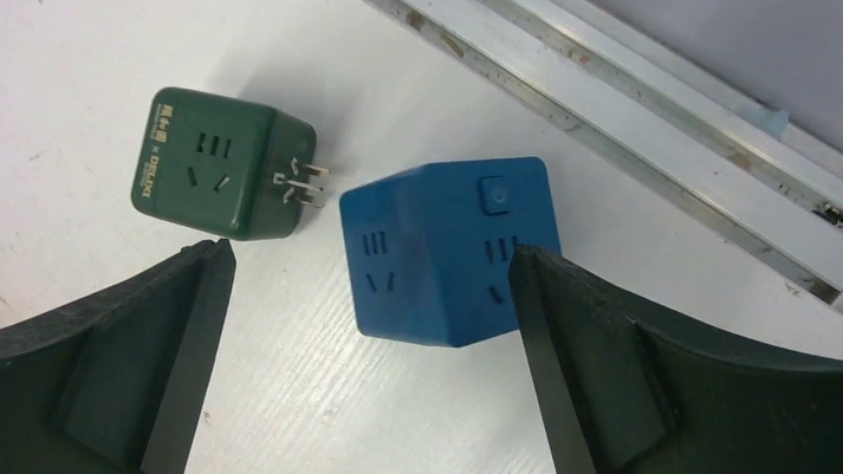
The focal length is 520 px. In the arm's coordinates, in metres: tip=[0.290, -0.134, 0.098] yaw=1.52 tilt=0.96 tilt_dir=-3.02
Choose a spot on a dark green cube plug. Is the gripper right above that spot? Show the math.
Dark green cube plug: at (220, 181)
Where the gripper would land: (388, 248)
Gap right in the image: about -0.073 m
Gap up in the image: about 0.024 m
Image right, in the arm's axes = (cos(yaw), sin(yaw)) = (cos(1.52), sin(1.52)) = (0.051, 0.999)
Image up, in the arm's axes = (-sin(yaw), cos(yaw)) = (-0.999, 0.051)
Move = gap right * image right + gap up * image up = -0.073 * (0.051, 0.999) + 0.024 * (-0.999, 0.051) = (-0.028, -0.072) m
Goal = tip + move = (0.290, -0.134) + (-0.028, -0.072) = (0.262, -0.206) m
Distance to move = sqrt((-0.028)^2 + (-0.072)^2) = 0.077 m
Lined up (within 0.02 m)? 0.077 >= 0.02, so no
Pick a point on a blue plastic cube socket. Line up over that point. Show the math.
Blue plastic cube socket: at (451, 250)
Where the gripper would land: (388, 248)
Gap right in the image: about 0.021 m
Gap up in the image: about 0.000 m
Image right, in the arm's axes = (cos(yaw), sin(yaw)) = (cos(1.52), sin(1.52)) = (0.051, 0.999)
Image up, in the arm's axes = (-sin(yaw), cos(yaw)) = (-0.999, 0.051)
Move = gap right * image right + gap up * image up = 0.021 * (0.051, 0.999) + 0.000 * (-0.999, 0.051) = (0.001, 0.021) m
Goal = tip + move = (0.290, -0.134) + (0.001, 0.021) = (0.291, -0.113) m
Distance to move = sqrt(0.001^2 + 0.021^2) = 0.021 m
Already lined up (within 0.02 m)? 0.021 >= 0.02, so no
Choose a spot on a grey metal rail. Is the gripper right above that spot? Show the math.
Grey metal rail: at (616, 96)
Where the gripper would land: (388, 248)
Gap right in the image: about 0.091 m
Gap up in the image: about 0.069 m
Image right, in the arm's axes = (cos(yaw), sin(yaw)) = (cos(1.52), sin(1.52)) = (0.051, 0.999)
Image up, in the arm's axes = (-sin(yaw), cos(yaw)) = (-0.999, 0.051)
Move = gap right * image right + gap up * image up = 0.091 * (0.051, 0.999) + 0.069 * (-0.999, 0.051) = (-0.064, 0.094) m
Goal = tip + move = (0.290, -0.134) + (-0.064, 0.094) = (0.226, -0.040) m
Distance to move = sqrt((-0.064)^2 + 0.094^2) = 0.114 m
Lined up (within 0.02 m)? 0.114 >= 0.02, so no
